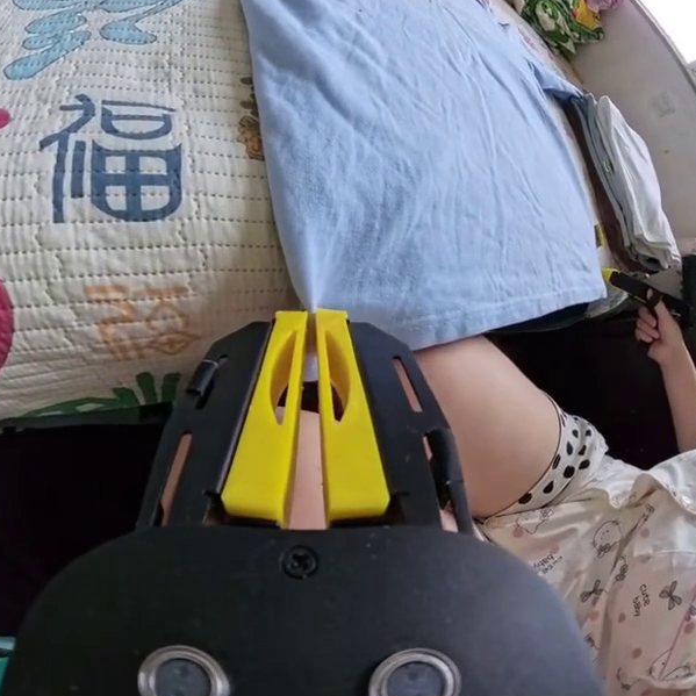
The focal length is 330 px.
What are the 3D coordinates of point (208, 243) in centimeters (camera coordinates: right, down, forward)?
(-9.9, -7.3, 20.9)

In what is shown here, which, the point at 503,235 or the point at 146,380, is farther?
the point at 503,235

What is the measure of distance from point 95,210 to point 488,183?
430 mm

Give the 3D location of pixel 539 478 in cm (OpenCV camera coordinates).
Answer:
(27.4, 18.9, 41.0)

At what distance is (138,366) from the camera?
249mm

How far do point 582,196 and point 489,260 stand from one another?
20.64 inches

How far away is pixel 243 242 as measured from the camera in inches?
8.82

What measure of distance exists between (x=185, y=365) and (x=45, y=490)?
0.880 ft

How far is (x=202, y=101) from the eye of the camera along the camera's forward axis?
0.688 ft

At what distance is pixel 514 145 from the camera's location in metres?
0.44

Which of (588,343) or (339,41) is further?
(588,343)

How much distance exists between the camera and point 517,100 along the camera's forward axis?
0.48 meters

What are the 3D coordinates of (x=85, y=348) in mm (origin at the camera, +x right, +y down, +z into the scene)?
(-193, 6, 192)

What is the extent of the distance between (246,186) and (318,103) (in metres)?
0.11

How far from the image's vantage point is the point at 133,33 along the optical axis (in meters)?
0.17

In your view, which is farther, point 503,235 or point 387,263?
point 503,235

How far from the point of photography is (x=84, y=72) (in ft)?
0.48

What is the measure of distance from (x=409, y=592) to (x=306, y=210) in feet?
0.77

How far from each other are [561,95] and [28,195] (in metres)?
1.27

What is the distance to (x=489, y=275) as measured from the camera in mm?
346

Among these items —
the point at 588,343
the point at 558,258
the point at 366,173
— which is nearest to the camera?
the point at 366,173

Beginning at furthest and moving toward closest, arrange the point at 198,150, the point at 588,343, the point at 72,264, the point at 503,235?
the point at 588,343
the point at 503,235
the point at 198,150
the point at 72,264

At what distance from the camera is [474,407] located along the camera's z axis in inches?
13.50
